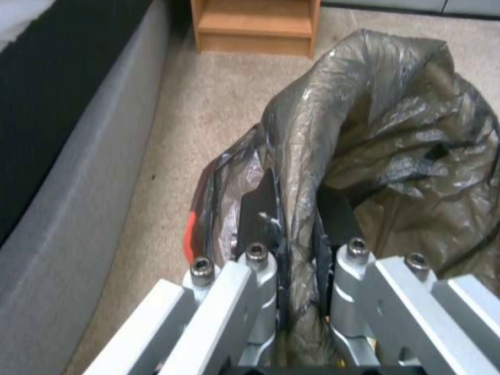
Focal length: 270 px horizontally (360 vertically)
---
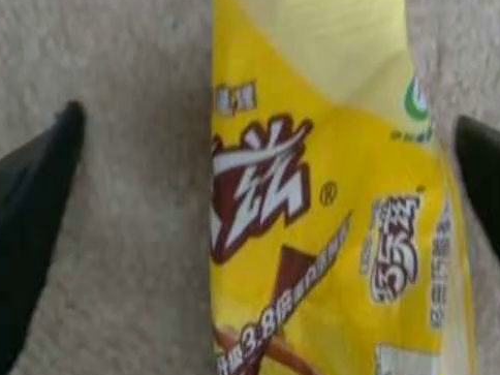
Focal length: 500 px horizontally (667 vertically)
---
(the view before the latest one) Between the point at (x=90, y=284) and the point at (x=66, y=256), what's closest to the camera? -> point at (x=66, y=256)
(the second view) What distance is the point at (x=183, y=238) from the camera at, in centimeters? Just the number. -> 13.4
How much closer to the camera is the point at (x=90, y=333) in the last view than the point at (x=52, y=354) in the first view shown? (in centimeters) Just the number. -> 26.3
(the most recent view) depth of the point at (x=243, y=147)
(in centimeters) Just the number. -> 11.1
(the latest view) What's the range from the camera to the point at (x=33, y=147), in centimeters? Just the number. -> 10.6
